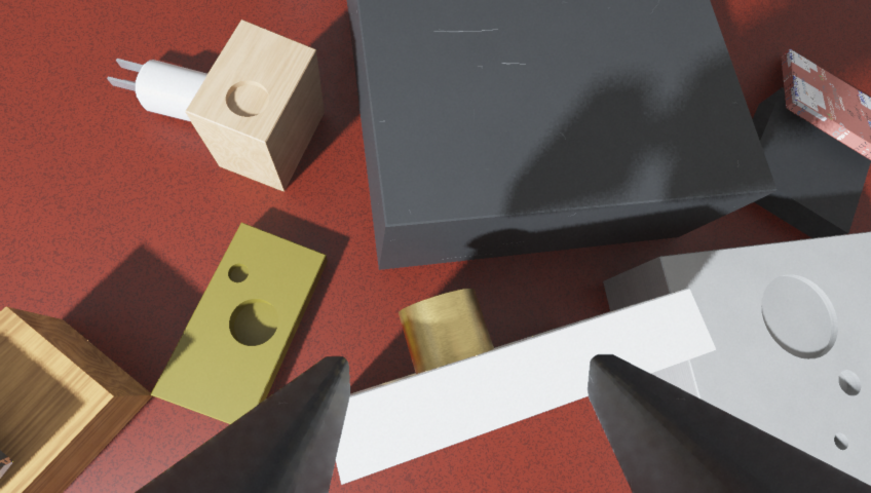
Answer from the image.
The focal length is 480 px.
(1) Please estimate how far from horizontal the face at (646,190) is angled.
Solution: about 0°
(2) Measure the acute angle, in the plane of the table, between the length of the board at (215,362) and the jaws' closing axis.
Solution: about 70°
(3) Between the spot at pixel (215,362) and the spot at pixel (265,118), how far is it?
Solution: about 0.13 metres
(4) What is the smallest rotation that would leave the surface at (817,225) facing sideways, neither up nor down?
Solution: about 0°
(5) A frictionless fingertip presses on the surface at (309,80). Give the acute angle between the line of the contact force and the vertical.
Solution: about 90°
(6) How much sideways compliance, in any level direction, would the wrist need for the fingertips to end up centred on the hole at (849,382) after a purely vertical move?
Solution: about 0.22 metres
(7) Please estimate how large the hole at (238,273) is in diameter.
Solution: about 0.01 metres
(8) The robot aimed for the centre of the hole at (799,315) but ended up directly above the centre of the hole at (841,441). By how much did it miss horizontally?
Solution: about 0.06 metres
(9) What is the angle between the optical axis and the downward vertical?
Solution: about 18°
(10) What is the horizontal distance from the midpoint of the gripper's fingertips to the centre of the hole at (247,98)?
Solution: about 0.16 metres
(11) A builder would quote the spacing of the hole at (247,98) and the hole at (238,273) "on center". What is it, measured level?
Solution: about 0.08 metres
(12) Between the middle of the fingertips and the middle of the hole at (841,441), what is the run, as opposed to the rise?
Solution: about 0.21 metres
